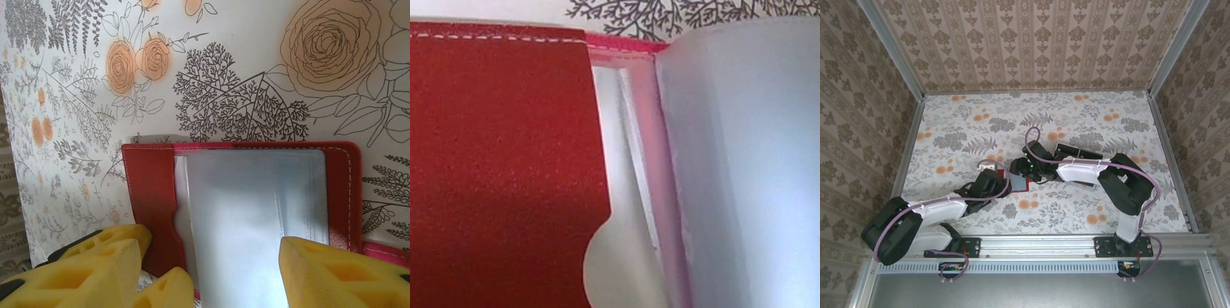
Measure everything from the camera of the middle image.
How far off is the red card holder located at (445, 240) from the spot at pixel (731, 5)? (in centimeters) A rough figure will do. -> 9
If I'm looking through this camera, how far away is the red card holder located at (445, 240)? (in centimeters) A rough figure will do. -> 9
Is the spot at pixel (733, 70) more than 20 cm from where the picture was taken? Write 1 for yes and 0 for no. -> 0
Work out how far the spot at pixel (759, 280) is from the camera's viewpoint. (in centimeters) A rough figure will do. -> 11
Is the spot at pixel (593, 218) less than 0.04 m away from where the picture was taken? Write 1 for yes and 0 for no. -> 0
